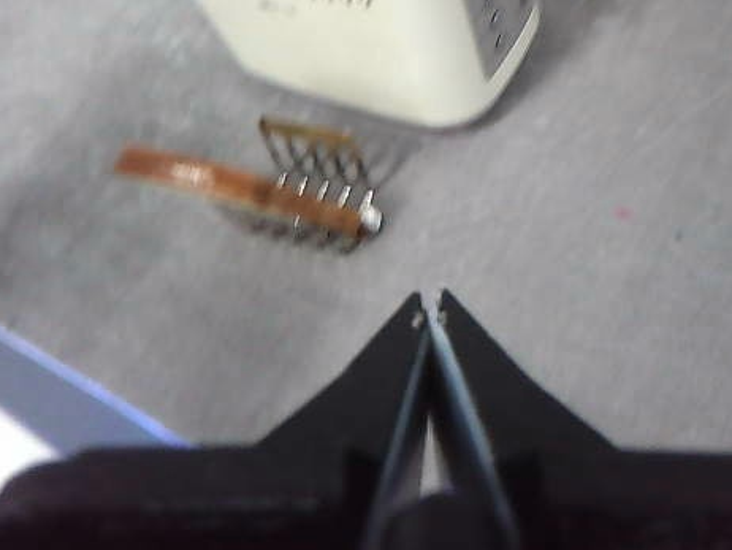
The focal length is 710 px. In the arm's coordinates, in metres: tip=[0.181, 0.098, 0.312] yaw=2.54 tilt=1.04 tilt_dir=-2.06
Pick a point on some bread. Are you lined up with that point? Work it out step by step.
Bread: pixel (183, 173)
Going straight down, the gripper lands: below the image
Offset right in the image: about -0.170 m
Offset up in the image: about 0.187 m
Image right, in the arm's axes = (cos(yaw), sin(yaw)) = (cos(2.54), sin(2.54)) = (-0.824, 0.566)
Image up, in the arm's axes = (-sin(yaw), cos(yaw)) = (-0.566, -0.824)
Move = offset right * image right + offset up * image up = -0.170 * (-0.824, 0.566) + 0.187 * (-0.566, -0.824) = (0.034, -0.250) m
Target = tip + move = (0.181, 0.098) + (0.034, -0.250) = (0.215, -0.152) m
Distance to move = sqrt(0.034^2 + (-0.250)^2) = 0.252 m
Lined up (within 0.02 m)? 0.252 >= 0.02, so no
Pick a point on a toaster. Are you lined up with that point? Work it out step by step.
Toaster: pixel (357, 2)
Going straight down, the gripper lands: below the image
Offset right in the image: about -0.074 m
Offset up in the image: about 0.290 m
Image right, in the arm's axes = (cos(yaw), sin(yaw)) = (cos(2.54), sin(2.54)) = (-0.824, 0.566)
Image up, in the arm's axes = (-sin(yaw), cos(yaw)) = (-0.566, -0.824)
Move = offset right * image right + offset up * image up = -0.074 * (-0.824, 0.566) + 0.290 * (-0.566, -0.824) = (-0.103, -0.281) m
Target = tip + move = (0.181, 0.098) + (-0.103, -0.281) = (0.078, -0.183) m
Distance to move = sqrt((-0.103)^2 + (-0.281)^2) = 0.299 m
Lined up (within 0.02 m)? 0.299 >= 0.02, so no
